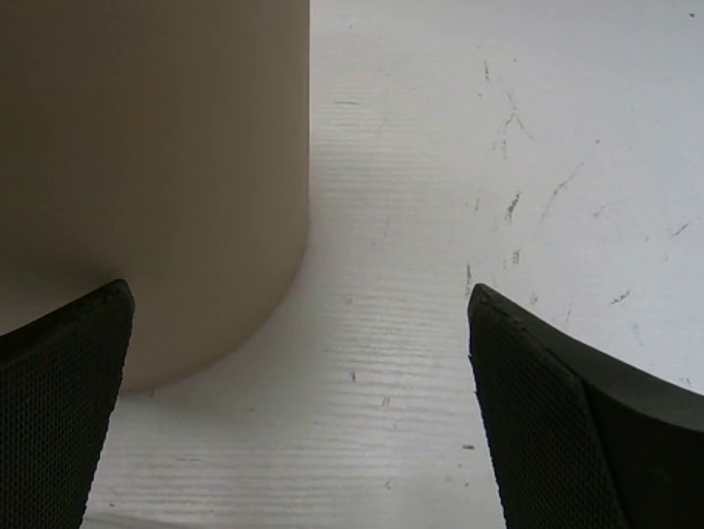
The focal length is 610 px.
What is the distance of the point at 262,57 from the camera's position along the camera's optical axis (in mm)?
131

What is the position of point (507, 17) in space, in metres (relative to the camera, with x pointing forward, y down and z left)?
(0.330, -0.137, -0.086)

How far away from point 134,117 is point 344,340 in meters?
0.162

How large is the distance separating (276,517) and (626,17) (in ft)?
1.014

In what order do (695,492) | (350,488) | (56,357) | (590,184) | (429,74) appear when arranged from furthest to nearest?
(429,74) → (590,184) → (350,488) → (56,357) → (695,492)

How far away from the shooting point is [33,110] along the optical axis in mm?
90

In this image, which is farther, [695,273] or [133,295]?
[695,273]

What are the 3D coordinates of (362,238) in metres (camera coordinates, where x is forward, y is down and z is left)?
(0.273, -0.012, -0.005)

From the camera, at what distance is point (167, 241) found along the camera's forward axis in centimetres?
14.5

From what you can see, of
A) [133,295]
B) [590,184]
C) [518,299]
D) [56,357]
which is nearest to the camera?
[56,357]

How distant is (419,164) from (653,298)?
0.386 ft

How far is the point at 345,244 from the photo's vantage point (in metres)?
0.271

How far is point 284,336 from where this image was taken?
25.3cm

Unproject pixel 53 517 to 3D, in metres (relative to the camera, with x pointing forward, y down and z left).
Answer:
(0.108, 0.046, 0.054)

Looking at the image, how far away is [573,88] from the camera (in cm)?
31.0

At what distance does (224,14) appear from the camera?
10.9cm

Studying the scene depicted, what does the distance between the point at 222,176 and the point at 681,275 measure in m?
0.214

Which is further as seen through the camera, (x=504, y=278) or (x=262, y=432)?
(x=504, y=278)

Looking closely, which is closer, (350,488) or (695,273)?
(350,488)

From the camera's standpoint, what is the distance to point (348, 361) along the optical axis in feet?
0.818

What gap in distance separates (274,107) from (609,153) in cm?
20.2

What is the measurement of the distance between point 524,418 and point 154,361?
14.3 centimetres

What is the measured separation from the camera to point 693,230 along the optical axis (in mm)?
276
